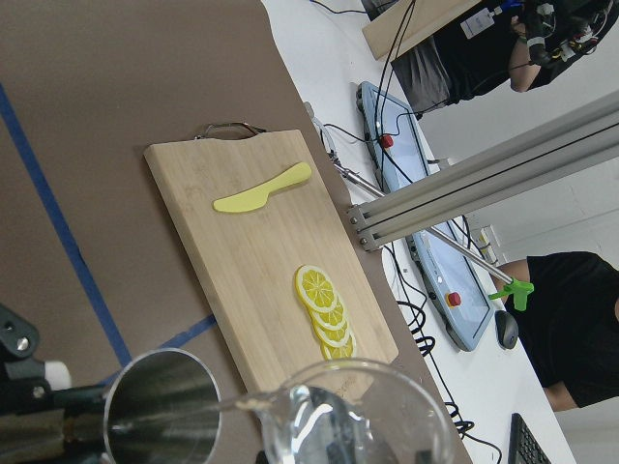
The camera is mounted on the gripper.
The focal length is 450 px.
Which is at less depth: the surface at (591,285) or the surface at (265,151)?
The surface at (265,151).
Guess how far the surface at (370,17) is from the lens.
131.4 cm.
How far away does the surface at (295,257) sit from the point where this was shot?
50.6 cm.
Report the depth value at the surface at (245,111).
55.5 cm.
